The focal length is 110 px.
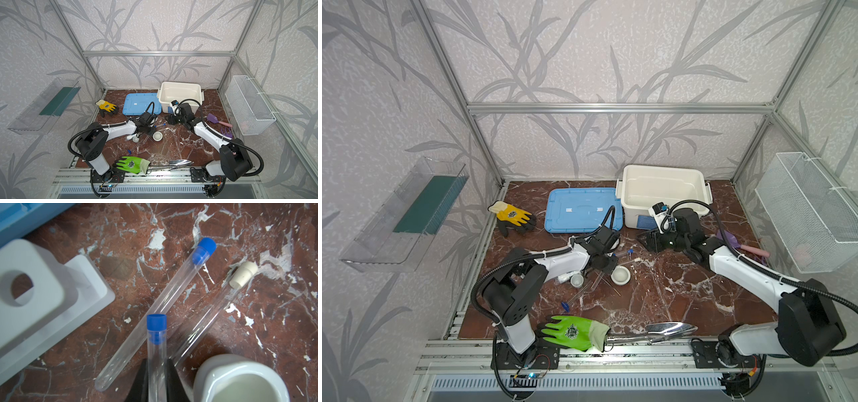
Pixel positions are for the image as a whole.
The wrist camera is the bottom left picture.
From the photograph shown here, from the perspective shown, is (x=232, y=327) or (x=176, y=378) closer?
(x=176, y=378)

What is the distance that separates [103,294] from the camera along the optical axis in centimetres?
9.4

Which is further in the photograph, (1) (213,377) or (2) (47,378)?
(2) (47,378)

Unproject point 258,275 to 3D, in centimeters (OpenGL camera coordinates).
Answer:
(10.7, 2.7, -11.9)

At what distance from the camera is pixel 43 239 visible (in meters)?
0.100

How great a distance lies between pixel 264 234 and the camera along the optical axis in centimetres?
11.8

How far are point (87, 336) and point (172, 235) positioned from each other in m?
0.123

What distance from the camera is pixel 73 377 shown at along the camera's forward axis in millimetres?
106

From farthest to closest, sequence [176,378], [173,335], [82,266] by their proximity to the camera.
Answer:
[173,335]
[82,266]
[176,378]

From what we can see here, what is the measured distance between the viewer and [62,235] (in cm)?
10.2

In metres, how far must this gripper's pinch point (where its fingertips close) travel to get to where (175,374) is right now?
0.024

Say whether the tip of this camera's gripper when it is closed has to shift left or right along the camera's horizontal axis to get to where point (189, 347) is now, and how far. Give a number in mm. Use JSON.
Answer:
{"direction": "right", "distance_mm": 33}

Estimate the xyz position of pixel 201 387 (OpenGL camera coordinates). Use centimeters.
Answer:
(3.2, -6.0, -8.3)

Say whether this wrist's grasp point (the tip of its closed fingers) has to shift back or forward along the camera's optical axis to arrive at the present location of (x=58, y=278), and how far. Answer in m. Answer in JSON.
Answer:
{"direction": "back", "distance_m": 0.036}

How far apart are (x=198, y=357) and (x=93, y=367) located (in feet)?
0.346

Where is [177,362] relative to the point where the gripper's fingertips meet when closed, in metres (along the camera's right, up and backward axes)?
(0.021, -0.007, -0.020)

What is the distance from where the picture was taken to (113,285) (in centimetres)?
10.7

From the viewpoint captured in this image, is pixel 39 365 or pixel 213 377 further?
pixel 39 365

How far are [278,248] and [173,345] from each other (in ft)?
0.485

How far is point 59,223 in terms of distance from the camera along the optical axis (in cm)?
10.1

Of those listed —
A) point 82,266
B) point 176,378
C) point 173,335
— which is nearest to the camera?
point 176,378

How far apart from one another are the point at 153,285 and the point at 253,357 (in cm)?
12.9

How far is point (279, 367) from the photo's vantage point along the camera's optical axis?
0.407 feet

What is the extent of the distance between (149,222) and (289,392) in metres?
0.230

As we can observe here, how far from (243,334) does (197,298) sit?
6.3 centimetres

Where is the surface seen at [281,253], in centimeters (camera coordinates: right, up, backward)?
(13.2, 4.9, -12.0)

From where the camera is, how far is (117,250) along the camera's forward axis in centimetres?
10.6
